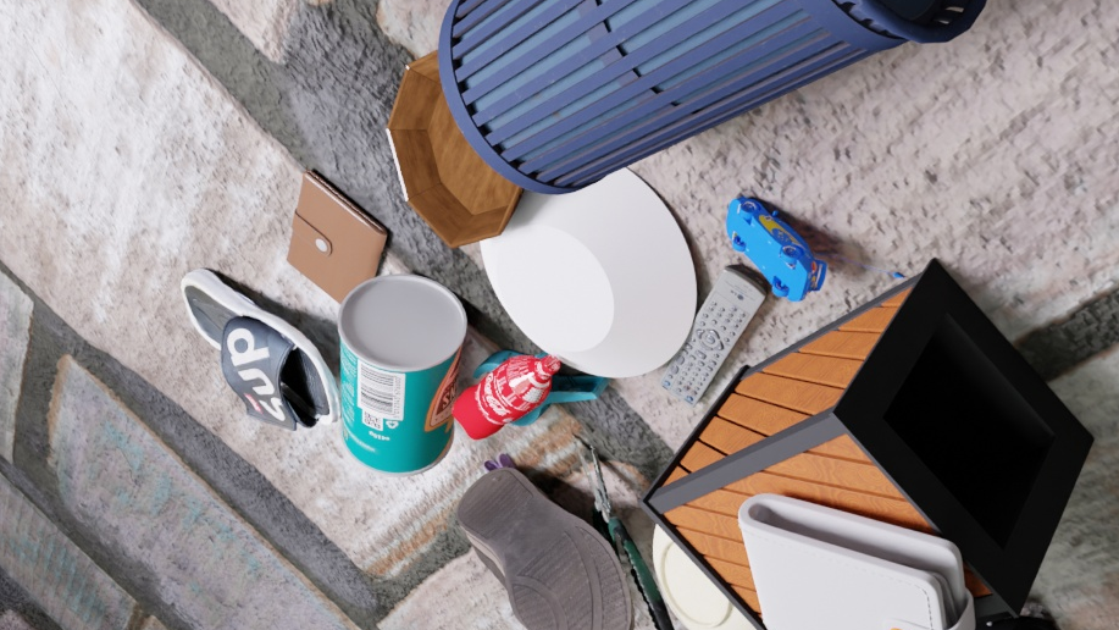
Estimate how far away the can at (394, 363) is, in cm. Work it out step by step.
Edge pixels: (402, 274), (402, 474)
Actual span parallel to the image plane: about 16.4 cm
Span in the image = 474 - 274 = 200 px
Focal length: about 1120 px
Distance from the camera = focal length * actual span / span in the image = 1120 * 16.4 / 200 = 91.8 cm
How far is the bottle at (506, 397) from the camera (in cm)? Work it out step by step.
Edge pixels: (460, 426), (558, 359)
Actual span parallel to the image plane: about 9.0 cm
Span in the image = sqrt((558 - 460)^2 + (426 - 359)^2) = 119 px
Distance from the camera = focal length * actual span / span in the image = 1120 * 9.0 / 119 = 84.7 cm
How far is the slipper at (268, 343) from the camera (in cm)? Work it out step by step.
Edge pixels: (201, 269), (297, 429)
Actual span parallel to the image plane: about 17.5 cm
Span in the image = sqrt((297 - 201)^2 + (429 - 269)^2) = 187 px
Distance from the camera = focal length * actual span / span in the image = 1120 * 17.5 / 187 = 104.8 cm
